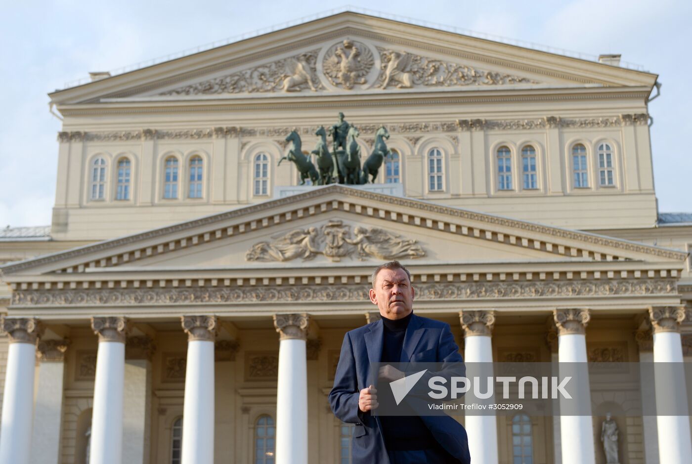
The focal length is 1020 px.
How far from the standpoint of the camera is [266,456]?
33.7 meters

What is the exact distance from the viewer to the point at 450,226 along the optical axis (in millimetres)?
29859

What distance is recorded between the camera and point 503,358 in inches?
1335

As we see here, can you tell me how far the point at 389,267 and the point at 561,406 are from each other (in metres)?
24.3

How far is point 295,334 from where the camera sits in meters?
29.6

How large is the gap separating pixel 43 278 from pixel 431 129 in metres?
15.9

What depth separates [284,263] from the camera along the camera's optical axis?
98.4 feet

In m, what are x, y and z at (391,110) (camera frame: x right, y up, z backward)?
(1.73, 4.65, -38.97)

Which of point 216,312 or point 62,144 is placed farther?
point 62,144

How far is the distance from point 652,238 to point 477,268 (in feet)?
32.7

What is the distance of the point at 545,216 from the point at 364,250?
1015cm

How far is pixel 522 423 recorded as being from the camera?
3331 cm

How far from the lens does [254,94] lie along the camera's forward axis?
39375 mm

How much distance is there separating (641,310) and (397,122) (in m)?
13.2

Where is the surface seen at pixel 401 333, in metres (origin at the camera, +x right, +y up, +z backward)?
(0.35, -0.63, -6.34)

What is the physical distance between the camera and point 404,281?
6.22 meters

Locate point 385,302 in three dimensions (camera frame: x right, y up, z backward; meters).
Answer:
(0.25, -0.43, -6.28)

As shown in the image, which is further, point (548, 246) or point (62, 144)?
point (62, 144)

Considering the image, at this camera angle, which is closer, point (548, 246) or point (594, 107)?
point (548, 246)

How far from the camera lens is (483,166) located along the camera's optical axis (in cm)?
3850

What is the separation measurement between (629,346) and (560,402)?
4302mm
